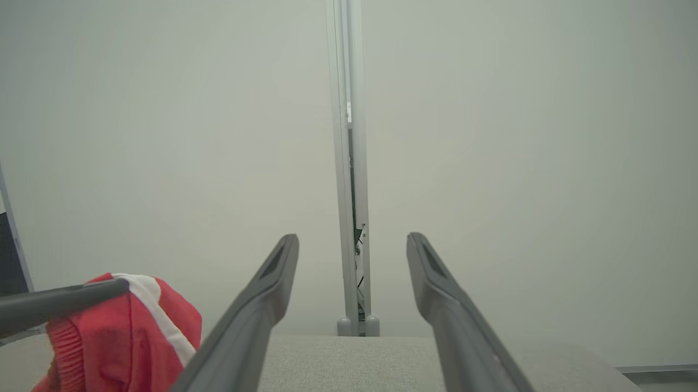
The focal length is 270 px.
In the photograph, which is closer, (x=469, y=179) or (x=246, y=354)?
(x=246, y=354)

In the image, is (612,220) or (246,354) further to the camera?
(612,220)

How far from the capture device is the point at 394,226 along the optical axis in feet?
2.230

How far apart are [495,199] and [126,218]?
94.8cm

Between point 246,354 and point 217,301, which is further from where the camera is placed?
point 217,301

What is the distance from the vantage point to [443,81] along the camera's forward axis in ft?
2.010

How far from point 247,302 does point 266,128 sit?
0.655m

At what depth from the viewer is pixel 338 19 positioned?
23.59 inches

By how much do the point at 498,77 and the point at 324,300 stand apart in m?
0.682

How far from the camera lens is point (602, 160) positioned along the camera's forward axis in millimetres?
588

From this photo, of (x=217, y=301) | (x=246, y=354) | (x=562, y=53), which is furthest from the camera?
(x=217, y=301)

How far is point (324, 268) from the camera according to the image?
706 mm

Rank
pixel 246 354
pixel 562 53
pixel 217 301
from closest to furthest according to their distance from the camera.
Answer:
pixel 246 354 → pixel 562 53 → pixel 217 301

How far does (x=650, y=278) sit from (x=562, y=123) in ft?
1.419

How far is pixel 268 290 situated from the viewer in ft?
0.269

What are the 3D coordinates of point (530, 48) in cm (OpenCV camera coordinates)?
(39.9, -37.4, 57.6)

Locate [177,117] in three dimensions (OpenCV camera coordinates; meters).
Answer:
(-0.430, -0.252, 0.666)

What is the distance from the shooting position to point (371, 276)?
70.9cm

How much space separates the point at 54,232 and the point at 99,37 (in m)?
0.541

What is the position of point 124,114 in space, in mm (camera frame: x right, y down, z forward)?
(-574, -266, 670)

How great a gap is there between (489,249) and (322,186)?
1.441 ft

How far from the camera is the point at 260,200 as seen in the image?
0.687 m

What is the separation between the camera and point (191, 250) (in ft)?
2.354
